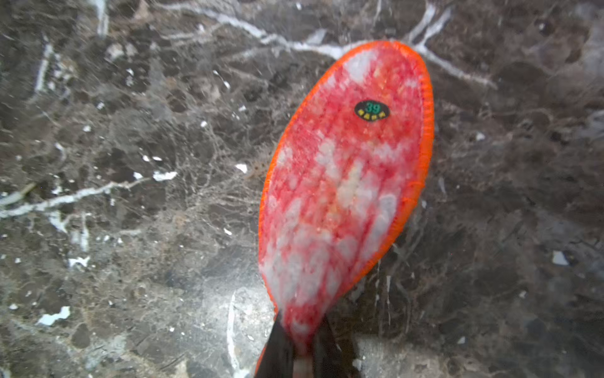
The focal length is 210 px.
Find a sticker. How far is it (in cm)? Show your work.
Position in the image: (372, 111)
Opposite edges: (354, 111), (389, 111)
Size in the image = 389 - 354 = 35 px
Actual size: about 1.8 cm
Distance from the camera = focal length * actual size / size in the image = 210 * 1.8 / 35 = 10.8 cm
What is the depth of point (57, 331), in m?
0.159
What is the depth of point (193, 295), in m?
0.141
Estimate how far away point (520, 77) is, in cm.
11.4
